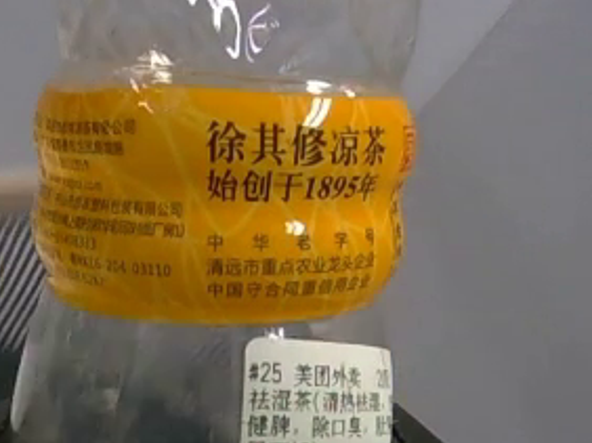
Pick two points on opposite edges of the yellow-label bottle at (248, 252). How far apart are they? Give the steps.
Physical size ≈ 5.1 cm
Endpoints: (36, 237), (392, 263)
Size in the image = √((392 - 36)² + (263 - 237)²) = 357 px
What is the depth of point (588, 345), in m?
0.52
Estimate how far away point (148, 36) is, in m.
0.11
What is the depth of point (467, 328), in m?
0.60
